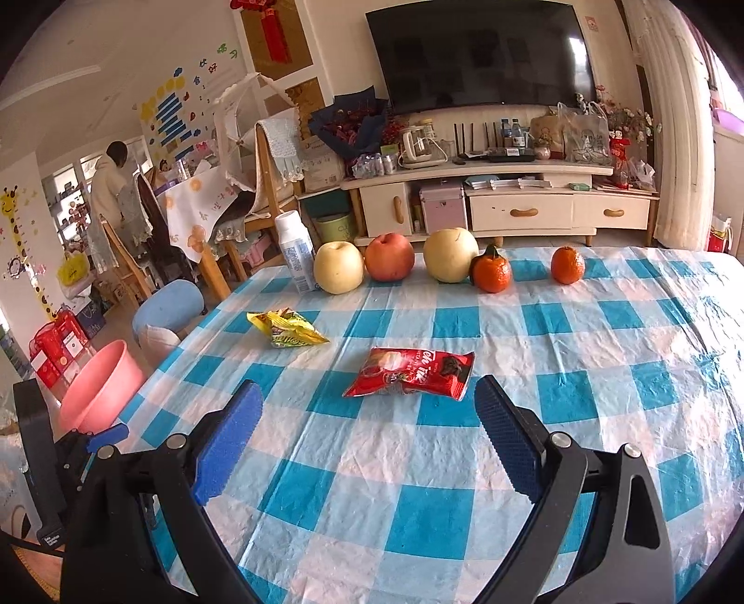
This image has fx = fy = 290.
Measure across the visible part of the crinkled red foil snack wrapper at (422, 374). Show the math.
Physical size ≈ 10.4 cm
Edges: (359, 372), (470, 376)
Size in pixels = √((470 − 359)² + (376 − 372)²) = 111 px
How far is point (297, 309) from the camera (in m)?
0.438
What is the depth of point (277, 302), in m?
0.470
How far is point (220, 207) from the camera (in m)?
1.316
